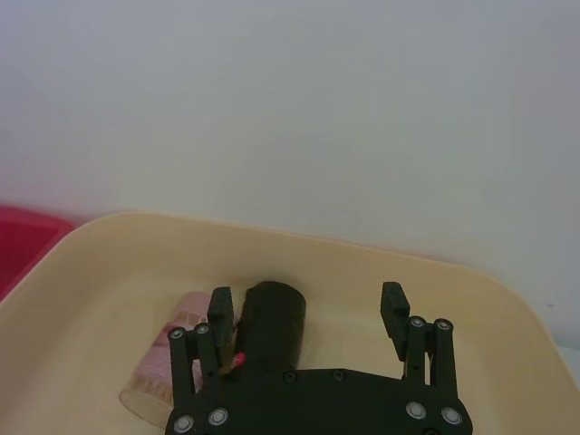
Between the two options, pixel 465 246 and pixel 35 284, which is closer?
pixel 35 284

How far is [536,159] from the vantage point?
0.21m

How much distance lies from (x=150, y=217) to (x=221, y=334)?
166 mm

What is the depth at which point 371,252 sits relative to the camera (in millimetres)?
277

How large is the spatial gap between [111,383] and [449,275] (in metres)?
0.26

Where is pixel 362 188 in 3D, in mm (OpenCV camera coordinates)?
(50, -20, 248)

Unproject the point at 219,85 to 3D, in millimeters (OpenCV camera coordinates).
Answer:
(-44, -81, 217)

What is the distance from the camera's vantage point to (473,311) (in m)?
0.29

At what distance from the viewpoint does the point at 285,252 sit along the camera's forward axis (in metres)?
0.29

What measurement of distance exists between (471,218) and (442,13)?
13.7cm

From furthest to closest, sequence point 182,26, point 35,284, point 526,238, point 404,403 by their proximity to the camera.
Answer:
point 526,238, point 35,284, point 182,26, point 404,403

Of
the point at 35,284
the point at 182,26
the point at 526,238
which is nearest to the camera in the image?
the point at 182,26

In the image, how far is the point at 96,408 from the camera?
24.1 centimetres

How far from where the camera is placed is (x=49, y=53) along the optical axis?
0.22 m

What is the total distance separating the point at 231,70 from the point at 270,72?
2.3 cm

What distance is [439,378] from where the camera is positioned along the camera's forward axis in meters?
0.12

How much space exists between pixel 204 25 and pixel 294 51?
0.170 ft

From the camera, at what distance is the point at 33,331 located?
229 mm

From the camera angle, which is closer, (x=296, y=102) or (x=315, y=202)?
(x=296, y=102)

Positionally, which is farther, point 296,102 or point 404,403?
point 296,102

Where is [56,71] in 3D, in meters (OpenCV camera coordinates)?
(-0.150, -0.093, 0.224)

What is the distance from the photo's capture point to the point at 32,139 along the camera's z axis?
0.850ft

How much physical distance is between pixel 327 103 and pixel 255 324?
0.16 m
